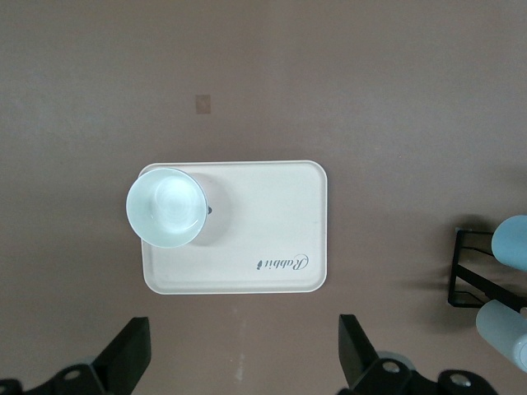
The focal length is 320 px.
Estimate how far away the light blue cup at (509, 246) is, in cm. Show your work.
Physical span ≈ 6.5 cm
Opposite edges: (509, 218), (509, 266)
Span in pixels = 266 - 218 = 48 px
Distance from the camera = focal length * physical span / span in pixels = 320 * 6.5 / 48 = 43.3 cm
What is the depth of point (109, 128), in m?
0.514
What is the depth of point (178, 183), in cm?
50.3
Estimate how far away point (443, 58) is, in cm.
49.7
